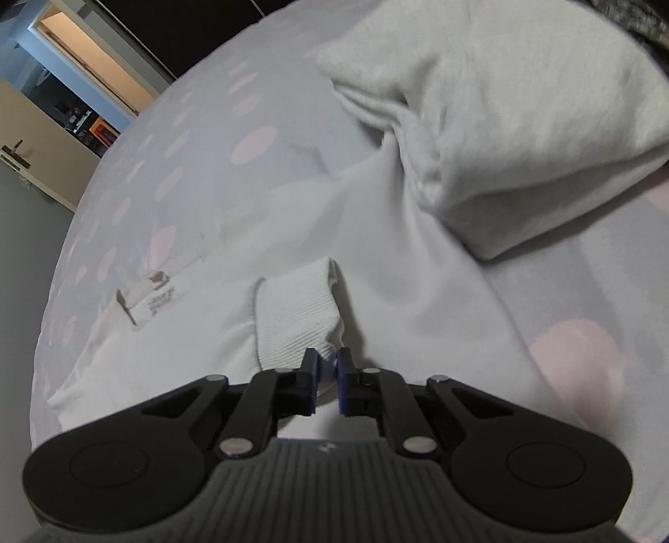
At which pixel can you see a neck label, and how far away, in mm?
(145, 298), 311 mm

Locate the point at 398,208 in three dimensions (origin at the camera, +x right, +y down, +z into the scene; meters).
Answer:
(0.044, -0.048, 0.199)

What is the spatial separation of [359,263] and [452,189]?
8.1cm

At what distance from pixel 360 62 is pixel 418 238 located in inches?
5.72

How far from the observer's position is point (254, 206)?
298 millimetres

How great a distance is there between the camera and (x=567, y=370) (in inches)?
5.11

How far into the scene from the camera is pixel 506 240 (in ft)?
0.532

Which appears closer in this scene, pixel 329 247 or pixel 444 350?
pixel 444 350

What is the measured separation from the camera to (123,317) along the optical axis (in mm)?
313

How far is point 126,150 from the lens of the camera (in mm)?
781

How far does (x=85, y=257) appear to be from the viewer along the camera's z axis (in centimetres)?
54.1

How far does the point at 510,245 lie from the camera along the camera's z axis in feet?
0.537

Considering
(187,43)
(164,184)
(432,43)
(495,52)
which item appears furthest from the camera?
(187,43)

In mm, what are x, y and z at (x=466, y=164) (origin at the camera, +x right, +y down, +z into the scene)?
(63, -54, 129)

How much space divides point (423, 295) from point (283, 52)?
0.603 m

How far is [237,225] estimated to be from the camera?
11.67 inches

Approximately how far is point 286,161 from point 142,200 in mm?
328

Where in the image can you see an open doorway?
(84,53)

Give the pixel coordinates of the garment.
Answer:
(502, 103)

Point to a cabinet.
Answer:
(188, 24)

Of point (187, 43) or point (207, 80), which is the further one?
point (187, 43)
